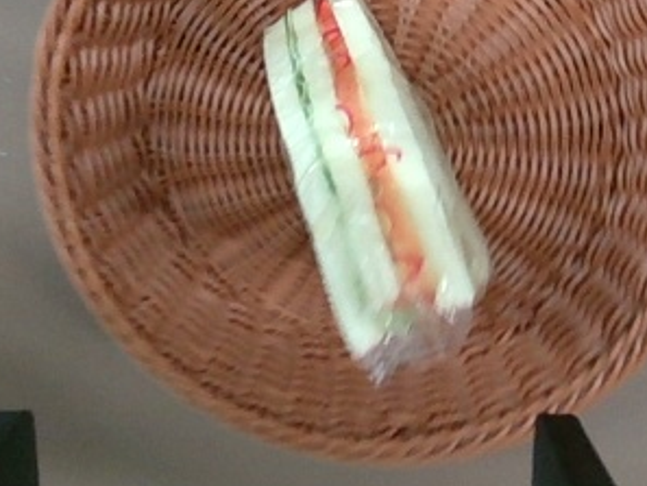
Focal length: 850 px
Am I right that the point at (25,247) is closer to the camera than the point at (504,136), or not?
no

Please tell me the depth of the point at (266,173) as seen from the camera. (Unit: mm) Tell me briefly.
Estimated at 398 millimeters.

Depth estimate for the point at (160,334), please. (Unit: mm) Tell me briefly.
Around 405 millimeters.

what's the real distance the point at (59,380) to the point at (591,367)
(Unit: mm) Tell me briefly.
That's roughly 283 millimeters.

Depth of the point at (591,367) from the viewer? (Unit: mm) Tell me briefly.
It's 375 millimeters away.

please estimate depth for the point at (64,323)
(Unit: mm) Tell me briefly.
It's roughly 464 millimeters from the lens.

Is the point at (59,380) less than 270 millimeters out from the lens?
no

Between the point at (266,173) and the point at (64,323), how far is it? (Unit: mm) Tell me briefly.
They're about 150 millimeters apart.

